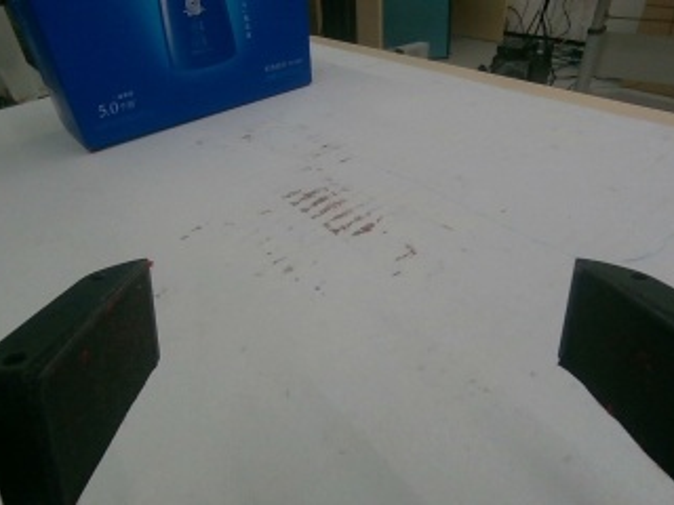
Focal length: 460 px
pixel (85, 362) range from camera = 67 millimetres
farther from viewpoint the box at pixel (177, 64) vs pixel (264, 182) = the box at pixel (177, 64)
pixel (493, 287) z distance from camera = 236 millimetres
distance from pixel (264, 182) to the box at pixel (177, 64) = 173 millimetres
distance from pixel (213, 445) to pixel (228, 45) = 389 millimetres
